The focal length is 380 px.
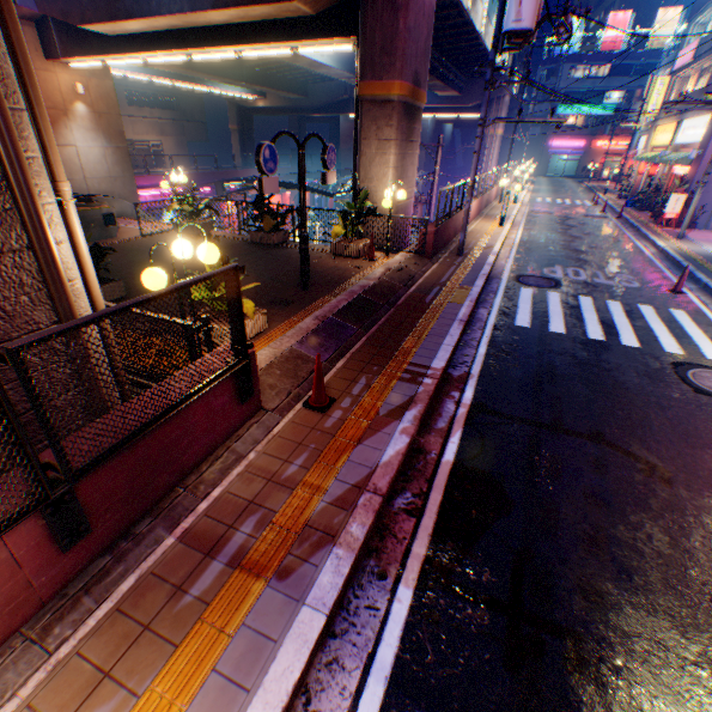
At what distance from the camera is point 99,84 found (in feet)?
64.9

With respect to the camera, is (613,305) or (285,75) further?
(285,75)

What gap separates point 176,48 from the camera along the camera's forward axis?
14.9m

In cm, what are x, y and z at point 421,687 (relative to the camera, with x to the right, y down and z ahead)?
(50, 255, 289)

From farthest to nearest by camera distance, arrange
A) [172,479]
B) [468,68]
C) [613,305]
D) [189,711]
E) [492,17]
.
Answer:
[468,68] > [492,17] > [613,305] > [172,479] > [189,711]

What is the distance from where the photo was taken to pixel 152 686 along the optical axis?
264 centimetres

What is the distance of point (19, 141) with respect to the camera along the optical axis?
10.6ft

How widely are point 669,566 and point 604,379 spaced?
12.8 ft

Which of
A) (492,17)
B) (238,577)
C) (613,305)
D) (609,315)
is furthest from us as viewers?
(492,17)

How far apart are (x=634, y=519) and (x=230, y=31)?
18.1 metres

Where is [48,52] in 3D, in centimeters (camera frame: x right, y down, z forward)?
(-1383, -1363, 1726)

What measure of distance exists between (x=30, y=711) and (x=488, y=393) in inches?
248

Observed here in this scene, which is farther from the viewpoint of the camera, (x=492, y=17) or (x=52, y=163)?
(x=492, y=17)

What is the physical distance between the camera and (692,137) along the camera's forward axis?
22443 millimetres

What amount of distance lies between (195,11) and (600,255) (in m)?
17.1

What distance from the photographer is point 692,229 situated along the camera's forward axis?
21172mm

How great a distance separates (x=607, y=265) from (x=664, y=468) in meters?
11.9

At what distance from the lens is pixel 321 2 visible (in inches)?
469

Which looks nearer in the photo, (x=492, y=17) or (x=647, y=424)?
(x=647, y=424)

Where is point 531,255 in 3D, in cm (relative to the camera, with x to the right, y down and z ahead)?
(701, -398, 1555)

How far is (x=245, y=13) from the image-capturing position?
1253cm

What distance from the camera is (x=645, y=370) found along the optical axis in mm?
7485

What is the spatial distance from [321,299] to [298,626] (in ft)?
23.1
